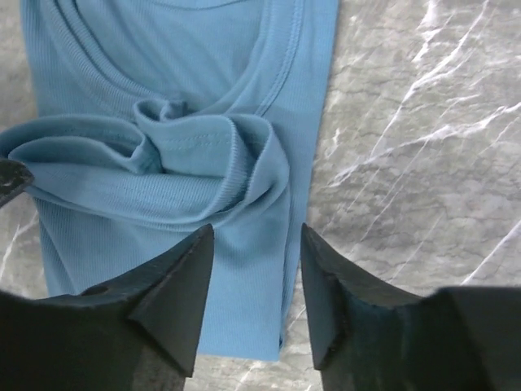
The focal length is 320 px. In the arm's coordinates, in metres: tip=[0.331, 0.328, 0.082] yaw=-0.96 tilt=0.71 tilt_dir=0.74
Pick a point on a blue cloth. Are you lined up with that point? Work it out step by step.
Blue cloth: at (180, 106)
Where the gripper would land if lowered straight down: (266, 212)
Offset right in the image ≈ -0.054 m
Offset up in the image ≈ 0.064 m
Image right, in the arm's axes = (cos(yaw), sin(yaw)) = (cos(-0.96), sin(-0.96)) = (0.574, -0.819)
Image up, in the arm's axes = (-sin(yaw), cos(yaw)) = (0.819, 0.574)
Move = offset right × image right + offset up × image up = -0.054 × (0.574, -0.819) + 0.064 × (0.819, 0.574) = (0.021, 0.081) m
Target = tip + move = (0.331, 0.328) + (0.021, 0.081) = (0.352, 0.409) m
Distance to move = √(0.021² + 0.081²) = 0.084 m
Lined up (within 0.02 m)? 0.084 ≥ 0.02, so no
